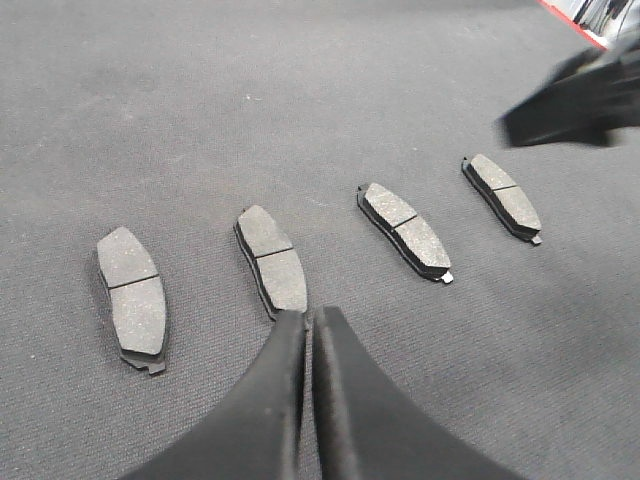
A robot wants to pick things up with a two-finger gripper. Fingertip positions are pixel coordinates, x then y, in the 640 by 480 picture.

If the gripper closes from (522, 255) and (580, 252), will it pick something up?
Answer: No

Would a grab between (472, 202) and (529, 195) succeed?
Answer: Yes

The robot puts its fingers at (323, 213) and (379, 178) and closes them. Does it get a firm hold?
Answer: No

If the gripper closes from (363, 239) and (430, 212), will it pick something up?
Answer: Yes

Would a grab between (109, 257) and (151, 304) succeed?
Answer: No

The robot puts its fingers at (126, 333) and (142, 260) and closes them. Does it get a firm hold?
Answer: No

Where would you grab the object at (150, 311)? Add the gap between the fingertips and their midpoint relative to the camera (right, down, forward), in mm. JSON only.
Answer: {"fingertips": [[89, 306], [176, 283]], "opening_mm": 56, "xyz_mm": [-116, 51, 332]}

